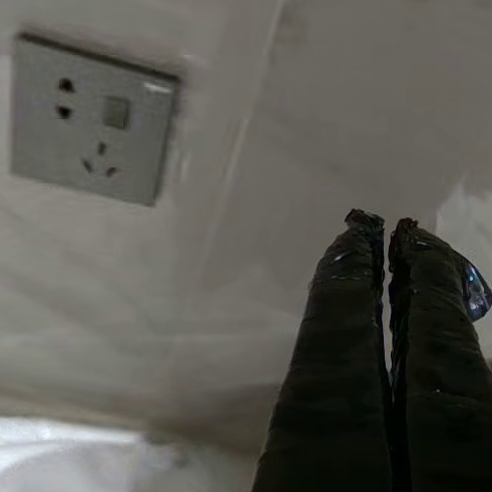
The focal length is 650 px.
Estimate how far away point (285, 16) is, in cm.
35.9
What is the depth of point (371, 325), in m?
0.110
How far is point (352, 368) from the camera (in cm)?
10.0
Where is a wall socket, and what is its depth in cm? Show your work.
Pixel: (94, 120)
Edges: (10, 100), (170, 138)
Size in the image = √((170 - 10)² + (138 - 100)²) = 164 px
Real size ≈ 9.4 cm
Distance = focal length · real size / size in the image = 650 · 9.4 / 164 = 37.3 cm
